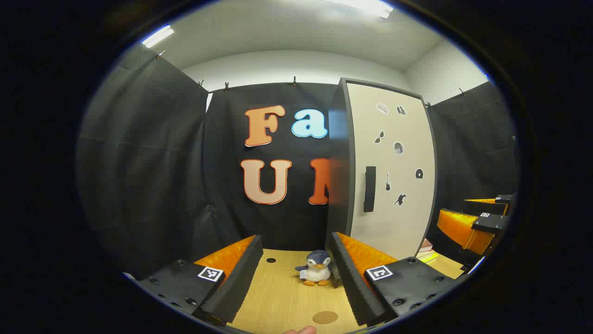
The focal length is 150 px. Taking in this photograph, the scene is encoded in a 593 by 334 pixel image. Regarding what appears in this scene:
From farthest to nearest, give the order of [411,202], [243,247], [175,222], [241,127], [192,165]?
[241,127]
[192,165]
[175,222]
[411,202]
[243,247]

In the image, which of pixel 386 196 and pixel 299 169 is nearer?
pixel 386 196

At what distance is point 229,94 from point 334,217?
3.810 feet

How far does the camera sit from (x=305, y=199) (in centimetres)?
86.5

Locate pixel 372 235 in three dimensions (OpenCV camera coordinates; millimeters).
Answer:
(248, 241, 385)

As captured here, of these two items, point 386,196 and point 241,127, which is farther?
point 241,127

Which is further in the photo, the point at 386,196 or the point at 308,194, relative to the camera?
the point at 308,194

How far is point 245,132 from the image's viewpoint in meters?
0.918

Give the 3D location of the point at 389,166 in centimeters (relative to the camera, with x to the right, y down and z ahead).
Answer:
(28.2, -0.8, 38.2)

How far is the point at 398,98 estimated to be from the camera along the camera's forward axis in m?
0.388

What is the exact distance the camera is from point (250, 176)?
899mm

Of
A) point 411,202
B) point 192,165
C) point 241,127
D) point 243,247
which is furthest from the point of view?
point 241,127

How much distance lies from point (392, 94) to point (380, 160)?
0.974 ft

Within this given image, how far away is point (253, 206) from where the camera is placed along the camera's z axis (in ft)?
2.934

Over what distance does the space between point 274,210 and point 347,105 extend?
76.0 centimetres

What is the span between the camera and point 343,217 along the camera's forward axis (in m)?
0.447

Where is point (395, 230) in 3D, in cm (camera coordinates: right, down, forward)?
(34.1, 23.7, 37.7)

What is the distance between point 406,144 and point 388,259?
454mm

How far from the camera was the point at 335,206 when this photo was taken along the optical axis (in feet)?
1.877

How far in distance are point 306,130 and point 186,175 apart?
80.5 centimetres

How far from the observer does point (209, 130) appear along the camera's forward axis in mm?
869

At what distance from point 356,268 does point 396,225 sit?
44.5cm

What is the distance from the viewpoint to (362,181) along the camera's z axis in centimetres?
39.1
